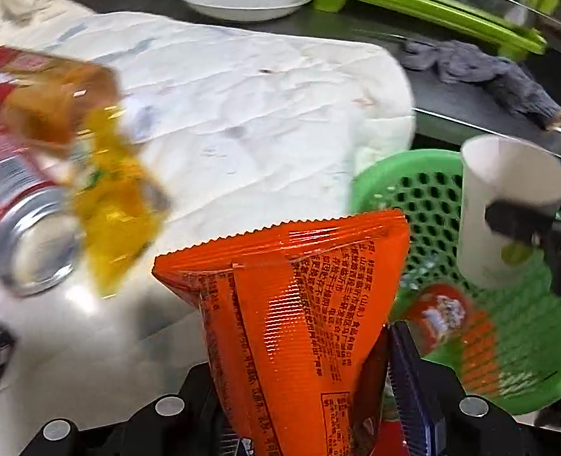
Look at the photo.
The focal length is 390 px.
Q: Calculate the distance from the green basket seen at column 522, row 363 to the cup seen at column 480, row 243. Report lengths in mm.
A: Approx. 241 mm
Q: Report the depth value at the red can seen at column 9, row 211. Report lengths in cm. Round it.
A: Approx. 15 cm
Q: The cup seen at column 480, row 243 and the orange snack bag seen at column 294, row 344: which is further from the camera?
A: The cup
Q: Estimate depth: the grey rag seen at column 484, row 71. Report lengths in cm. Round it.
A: Approx. 41 cm
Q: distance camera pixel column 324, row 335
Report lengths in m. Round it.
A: Approx. 0.08 m
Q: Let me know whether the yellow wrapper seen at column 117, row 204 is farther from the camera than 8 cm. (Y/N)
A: Y
